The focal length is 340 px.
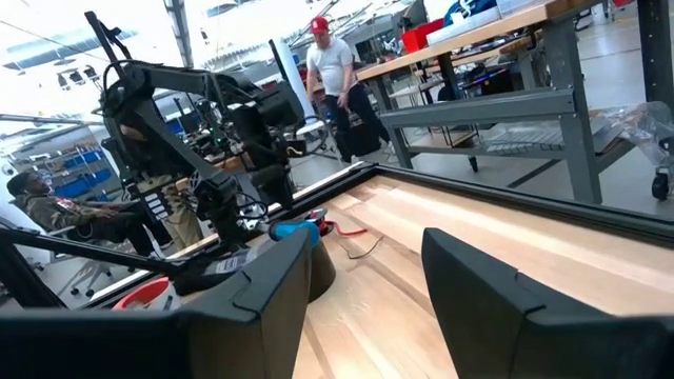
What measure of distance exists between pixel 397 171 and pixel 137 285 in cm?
60.9

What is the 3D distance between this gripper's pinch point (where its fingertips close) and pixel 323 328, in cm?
31.2

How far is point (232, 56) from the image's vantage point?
5074 millimetres

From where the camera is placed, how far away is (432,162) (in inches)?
127.26

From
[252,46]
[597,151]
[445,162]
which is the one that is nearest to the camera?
[597,151]

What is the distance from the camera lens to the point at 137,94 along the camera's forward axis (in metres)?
0.662

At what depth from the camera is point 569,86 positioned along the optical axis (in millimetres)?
1152

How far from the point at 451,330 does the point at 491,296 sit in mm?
23

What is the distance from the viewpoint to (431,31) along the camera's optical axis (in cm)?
165.0

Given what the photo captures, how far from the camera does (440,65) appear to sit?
7.550ft

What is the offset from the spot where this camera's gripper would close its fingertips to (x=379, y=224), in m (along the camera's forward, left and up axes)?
(0.471, -0.065, -0.045)

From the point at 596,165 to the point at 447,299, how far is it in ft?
4.946

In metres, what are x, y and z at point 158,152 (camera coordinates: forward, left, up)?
(0.701, 0.367, 0.073)

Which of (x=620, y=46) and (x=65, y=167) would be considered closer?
(x=620, y=46)

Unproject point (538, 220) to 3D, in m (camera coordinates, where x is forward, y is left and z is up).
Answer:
(0.414, -0.249, -0.041)

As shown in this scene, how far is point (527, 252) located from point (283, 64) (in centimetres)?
530.6

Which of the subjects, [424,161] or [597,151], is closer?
[597,151]

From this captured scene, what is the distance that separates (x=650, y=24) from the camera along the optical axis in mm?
1340

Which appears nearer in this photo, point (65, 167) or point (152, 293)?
point (152, 293)

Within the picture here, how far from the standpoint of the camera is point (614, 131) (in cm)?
131.3

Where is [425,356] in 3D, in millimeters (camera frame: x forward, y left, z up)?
(299, -80, -150)

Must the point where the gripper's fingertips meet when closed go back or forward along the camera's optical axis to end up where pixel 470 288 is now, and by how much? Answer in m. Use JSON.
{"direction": "back", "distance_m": 0.033}

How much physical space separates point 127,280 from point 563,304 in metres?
0.876

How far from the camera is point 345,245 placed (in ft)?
1.819

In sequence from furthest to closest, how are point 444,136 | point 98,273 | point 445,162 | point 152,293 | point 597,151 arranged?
point 98,273 → point 445,162 → point 444,136 → point 597,151 → point 152,293

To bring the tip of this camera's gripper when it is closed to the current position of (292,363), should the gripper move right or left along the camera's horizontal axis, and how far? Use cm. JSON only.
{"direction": "left", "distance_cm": 2.1}

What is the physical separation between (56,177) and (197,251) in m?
4.765
